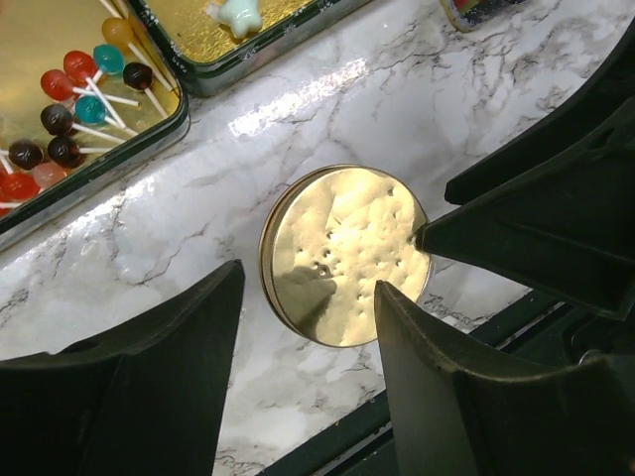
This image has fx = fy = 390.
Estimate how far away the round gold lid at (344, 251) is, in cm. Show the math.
Physical size: about 8.1 cm
Edges: (278, 315), (409, 190)
Size in pixels = sqrt((409 - 278)^2 + (315 - 190)^2) = 181 px
Depth = focal length * physical size / size in pixels = 390 * 8.1 / 181 = 17.5 cm
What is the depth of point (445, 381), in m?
0.062
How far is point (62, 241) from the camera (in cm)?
21.0
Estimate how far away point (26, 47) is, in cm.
19.4
